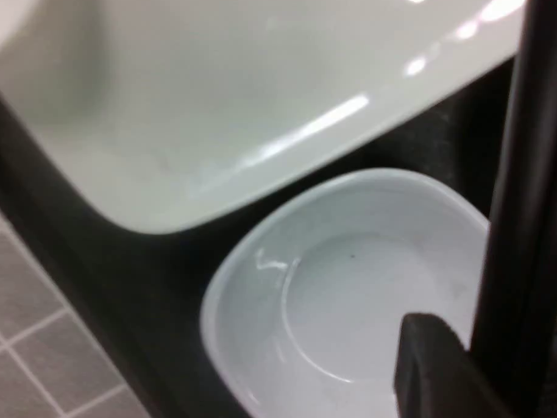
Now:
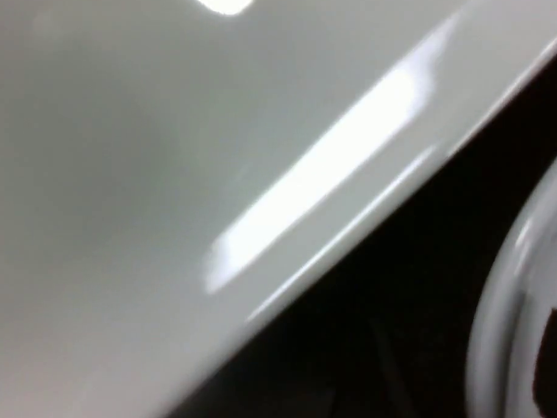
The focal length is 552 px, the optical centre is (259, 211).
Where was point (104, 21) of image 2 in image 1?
out of view
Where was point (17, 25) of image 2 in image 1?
out of view
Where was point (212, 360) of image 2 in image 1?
[394, 124]
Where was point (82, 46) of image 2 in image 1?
out of view
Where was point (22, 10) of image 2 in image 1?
out of view
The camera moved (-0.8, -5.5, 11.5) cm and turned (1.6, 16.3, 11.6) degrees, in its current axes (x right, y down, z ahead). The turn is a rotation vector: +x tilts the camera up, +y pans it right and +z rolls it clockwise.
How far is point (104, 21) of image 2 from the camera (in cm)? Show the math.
In image 1: out of view, so can't triangulate
Depth: about 9.2 cm
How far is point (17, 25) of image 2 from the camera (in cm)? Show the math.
In image 1: out of view, so can't triangulate
Depth: about 8.9 cm
